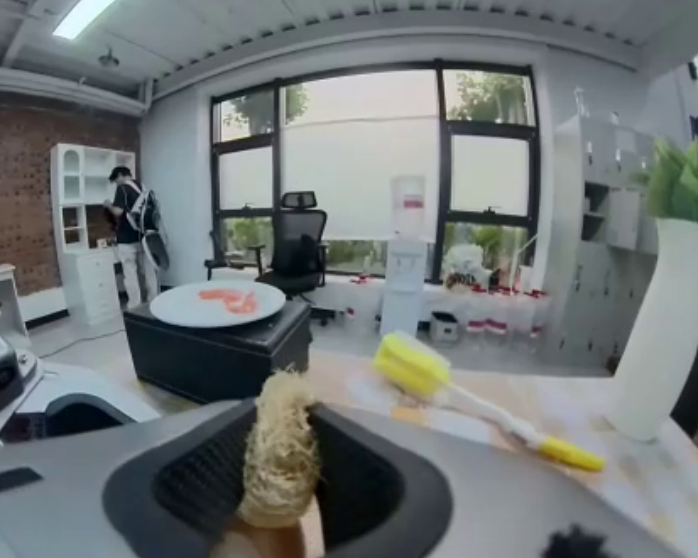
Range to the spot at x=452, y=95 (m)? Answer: Roughly 2.177 m.
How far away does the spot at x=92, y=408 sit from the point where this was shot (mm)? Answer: The camera is 95 mm from the spot at x=92, y=408.
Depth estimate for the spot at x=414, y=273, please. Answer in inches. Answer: Depth: 80.7 in.
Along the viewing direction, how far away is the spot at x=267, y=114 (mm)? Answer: 2475 mm or so.
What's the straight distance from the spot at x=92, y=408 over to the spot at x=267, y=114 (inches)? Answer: I'd say 124.7 in.
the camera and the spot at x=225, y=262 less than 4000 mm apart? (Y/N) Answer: Y.
